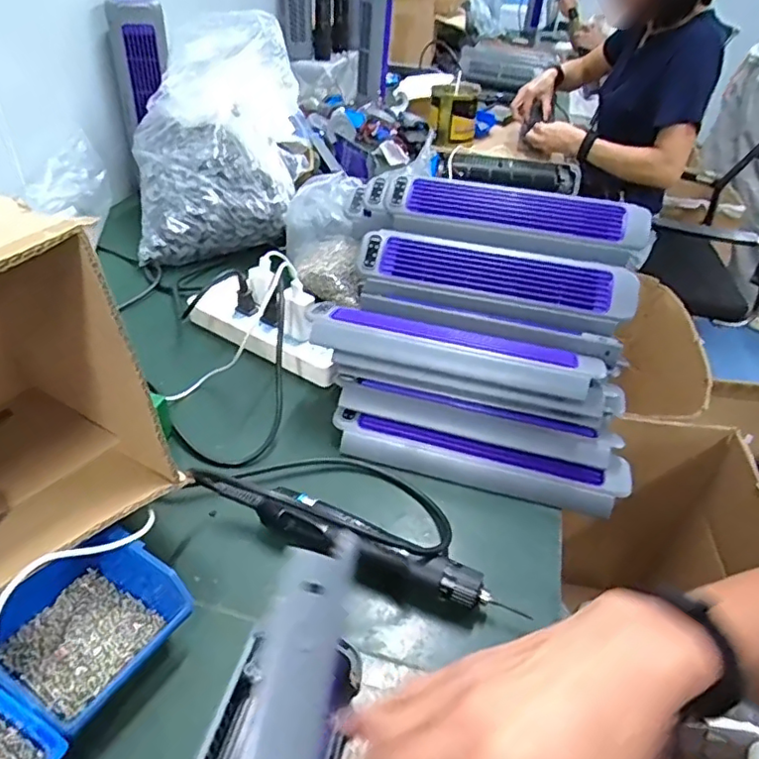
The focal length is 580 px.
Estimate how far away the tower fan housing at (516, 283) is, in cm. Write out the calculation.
Opposite edges: (358, 261), (637, 304)
Actual span ≈ 31.4 cm
Span in the image = √((637 − 358)² + (304 − 261)²) = 282 px
Depth = focal length × actual span ÷ span in the image = 580 × 31.4 ÷ 282 = 64.6 cm
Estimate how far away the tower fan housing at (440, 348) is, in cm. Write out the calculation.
Opposite edges: (309, 316), (606, 376)
Actual span ≈ 31.1 cm
Span in the image = √((606 − 309)² + (376 − 316)²) = 303 px
Depth = focal length × actual span ÷ span in the image = 580 × 31.1 ÷ 303 = 59.5 cm
